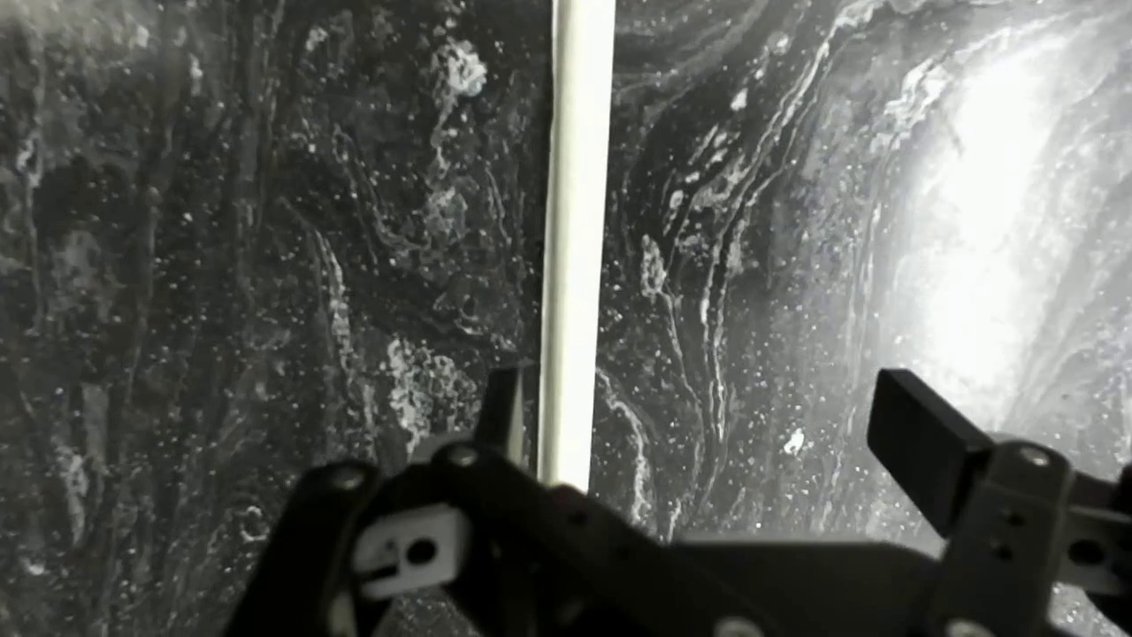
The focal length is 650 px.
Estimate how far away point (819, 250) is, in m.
0.201
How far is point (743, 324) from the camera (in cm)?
20.9
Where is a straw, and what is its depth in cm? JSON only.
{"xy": [577, 220], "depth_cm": 19.4}
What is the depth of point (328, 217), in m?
0.206
